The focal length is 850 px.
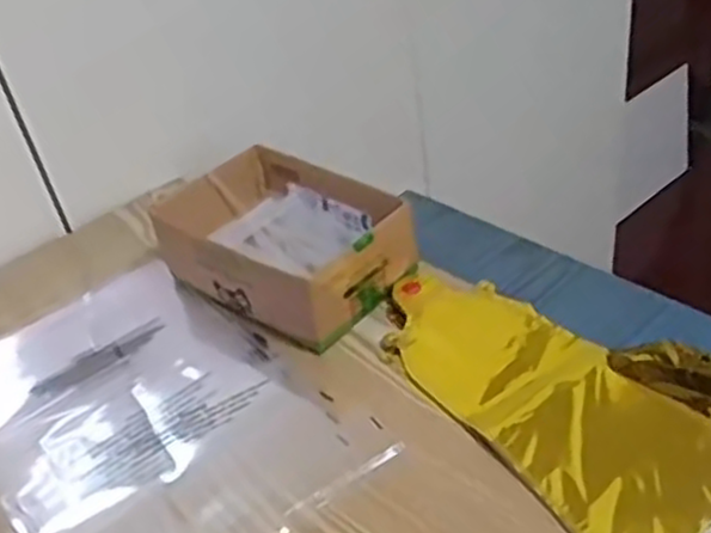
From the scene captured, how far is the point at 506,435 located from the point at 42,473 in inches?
12.31

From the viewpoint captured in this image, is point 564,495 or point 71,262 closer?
point 564,495

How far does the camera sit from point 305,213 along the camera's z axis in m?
0.761

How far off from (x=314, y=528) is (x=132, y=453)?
150mm

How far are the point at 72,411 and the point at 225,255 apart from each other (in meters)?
0.158

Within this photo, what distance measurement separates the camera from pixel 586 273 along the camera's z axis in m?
0.750

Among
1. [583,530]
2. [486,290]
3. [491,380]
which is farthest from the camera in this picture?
[486,290]

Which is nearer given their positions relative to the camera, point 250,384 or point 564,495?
point 564,495

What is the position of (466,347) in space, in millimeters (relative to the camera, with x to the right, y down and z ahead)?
(86, 62, 637)

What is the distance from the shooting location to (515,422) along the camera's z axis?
570 millimetres

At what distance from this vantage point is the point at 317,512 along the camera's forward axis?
53.6 cm

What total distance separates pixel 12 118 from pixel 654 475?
0.615 meters

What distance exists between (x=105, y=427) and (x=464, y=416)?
25.4 cm

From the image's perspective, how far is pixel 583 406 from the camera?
1.842 ft

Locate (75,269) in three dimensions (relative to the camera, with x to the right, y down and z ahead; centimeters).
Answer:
(-25.1, 0.5, 81.4)

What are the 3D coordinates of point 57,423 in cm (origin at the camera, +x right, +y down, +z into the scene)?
(-21.0, 11.4, 62.9)

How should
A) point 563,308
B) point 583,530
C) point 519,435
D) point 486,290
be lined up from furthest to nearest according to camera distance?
1. point 563,308
2. point 486,290
3. point 519,435
4. point 583,530

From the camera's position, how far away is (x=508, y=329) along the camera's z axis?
2.126 feet

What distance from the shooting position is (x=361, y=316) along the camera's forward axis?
2.217 ft

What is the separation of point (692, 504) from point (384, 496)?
0.195 meters

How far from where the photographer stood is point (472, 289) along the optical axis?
27.21 inches

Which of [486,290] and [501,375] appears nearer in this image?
[501,375]

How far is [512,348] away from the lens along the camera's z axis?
2.062 feet
